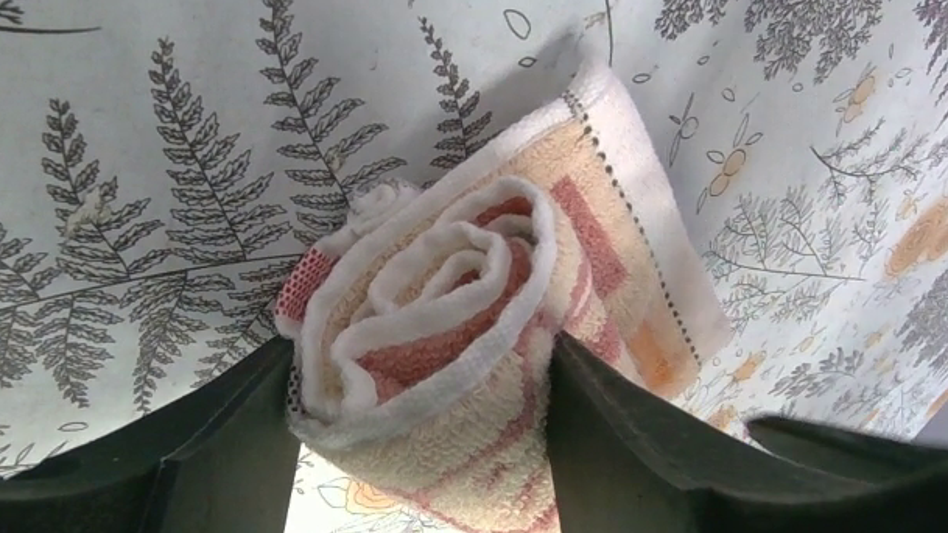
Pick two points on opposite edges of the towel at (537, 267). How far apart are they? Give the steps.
Physical span ≈ 10.1 cm
Edge pixels: (377, 489), (642, 123)
Span in pixels = √((642 − 377)² + (489 − 123)²) = 452 px
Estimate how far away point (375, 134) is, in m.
0.131
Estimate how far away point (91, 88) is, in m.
0.100
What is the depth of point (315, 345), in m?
0.129
